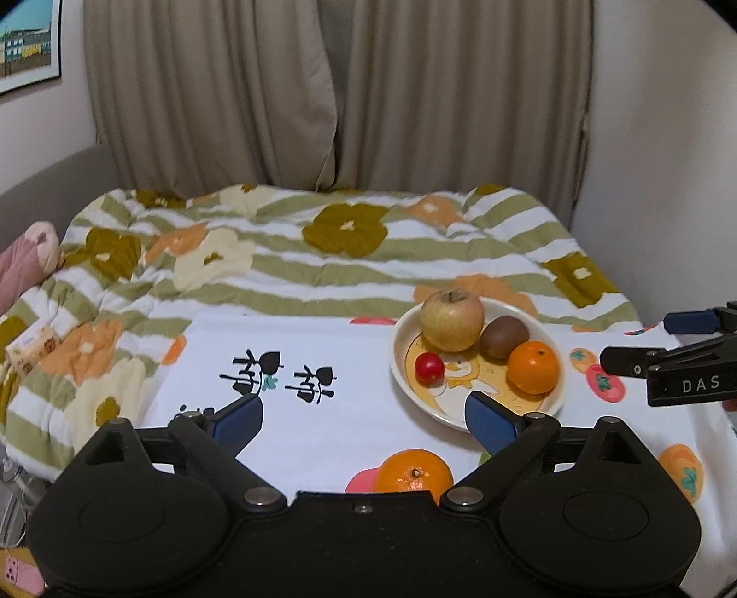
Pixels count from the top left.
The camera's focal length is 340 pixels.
**Question:** If the arm reached for the image centre instead of the kiwi at (x=504, y=335), which way would it be off from the kiwi at (x=504, y=335), right or left?
a. right b. left
**Answer:** b

**Question:** Pushing the orange at (x=533, y=366) rightward: does that bring it nearer the image centre?
a. yes b. no
**Answer:** b

**Question:** Suppose a camera move to centre the kiwi at (x=504, y=335) is too large. Which side of centre will the kiwi at (x=504, y=335) end up on, left or right?
a. right b. left
**Answer:** b

**Question:** If I add a logo on one half, which half makes it overlap the part of the plate at (x=559, y=391), left or right?
a. right b. left
**Answer:** a

**Question:** Between the plate at (x=559, y=391) and the image centre, which has the smaller pixel x-coordinate, the centre or the object?
a. the object b. the centre
**Answer:** b

**Question:** Claim one: the cherry tomato at (x=429, y=368) is bigger than the apple at (x=452, y=319). Claim two: the apple at (x=452, y=319) is bigger than the cherry tomato at (x=429, y=368). Which claim is true, claim one or claim two?
a. claim one b. claim two
**Answer:** b

